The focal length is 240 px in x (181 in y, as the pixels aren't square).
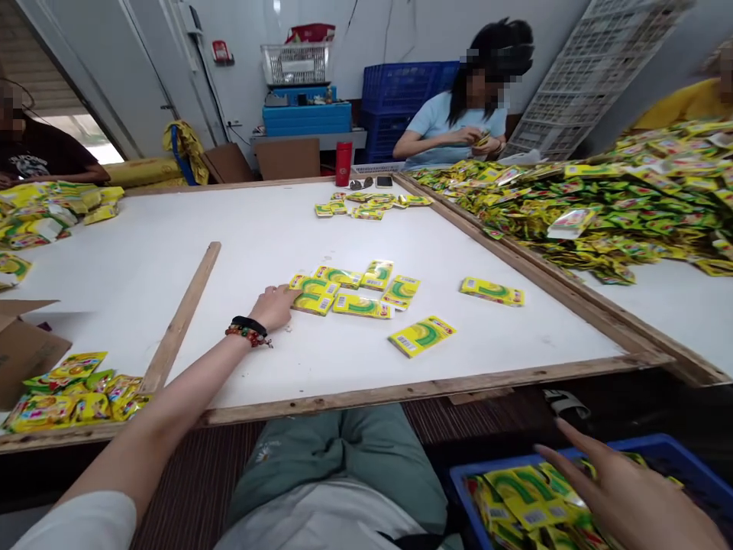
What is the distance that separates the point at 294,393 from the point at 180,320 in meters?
0.29

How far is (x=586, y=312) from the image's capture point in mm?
591

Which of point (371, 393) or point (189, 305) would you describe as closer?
point (371, 393)

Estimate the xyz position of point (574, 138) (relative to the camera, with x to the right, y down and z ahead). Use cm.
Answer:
(200.5, -180.9, 292.9)

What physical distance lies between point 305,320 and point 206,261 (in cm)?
35.4

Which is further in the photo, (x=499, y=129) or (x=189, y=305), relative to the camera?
(x=499, y=129)

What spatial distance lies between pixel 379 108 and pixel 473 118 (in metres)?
1.29

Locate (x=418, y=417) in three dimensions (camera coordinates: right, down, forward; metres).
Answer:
(0.181, 0.698, 0.953)

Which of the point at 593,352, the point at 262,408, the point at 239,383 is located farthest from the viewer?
the point at 593,352

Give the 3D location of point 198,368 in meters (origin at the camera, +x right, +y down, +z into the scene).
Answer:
(-0.221, 0.166, 0.275)

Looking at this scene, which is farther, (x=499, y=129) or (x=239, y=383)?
(x=499, y=129)

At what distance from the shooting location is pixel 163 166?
4.943 feet

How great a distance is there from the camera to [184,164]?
1598mm

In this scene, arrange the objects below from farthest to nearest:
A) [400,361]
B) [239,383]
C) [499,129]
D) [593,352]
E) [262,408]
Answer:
[499,129] > [593,352] > [400,361] > [239,383] > [262,408]

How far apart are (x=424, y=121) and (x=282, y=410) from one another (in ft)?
4.98

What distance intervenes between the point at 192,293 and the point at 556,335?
747 mm

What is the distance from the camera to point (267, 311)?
39.0 centimetres

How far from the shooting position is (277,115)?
70.63 inches

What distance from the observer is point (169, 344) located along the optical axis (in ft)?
1.19

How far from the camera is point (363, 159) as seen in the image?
2538 mm

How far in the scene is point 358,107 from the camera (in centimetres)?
253.5

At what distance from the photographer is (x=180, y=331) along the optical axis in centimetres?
38.9

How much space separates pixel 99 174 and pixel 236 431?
1658mm
